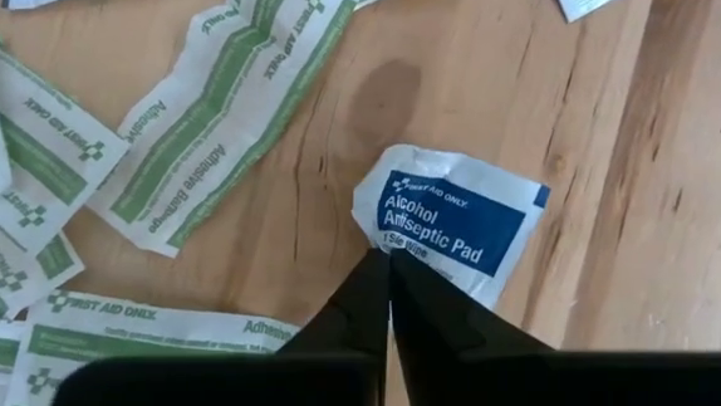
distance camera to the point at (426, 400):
7.2cm.
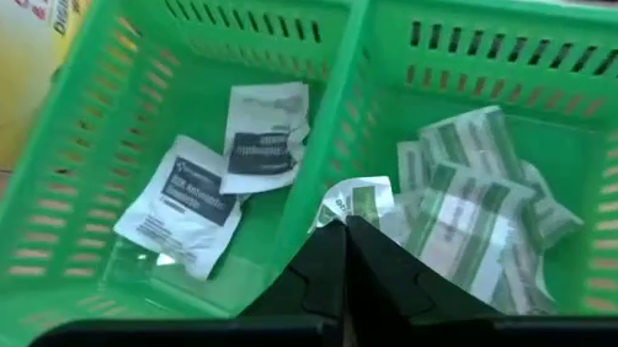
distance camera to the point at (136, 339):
3.5cm.
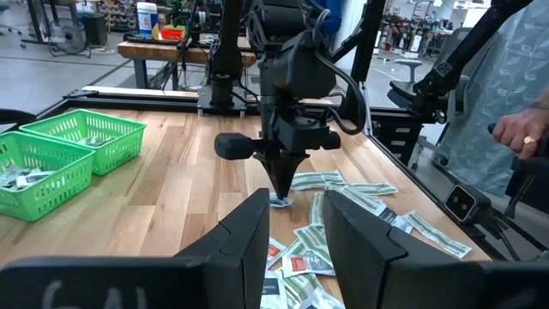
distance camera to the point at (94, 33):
477.9cm.
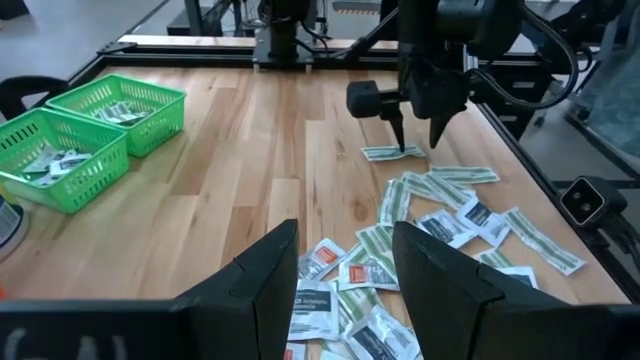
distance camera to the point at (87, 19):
345.3cm.
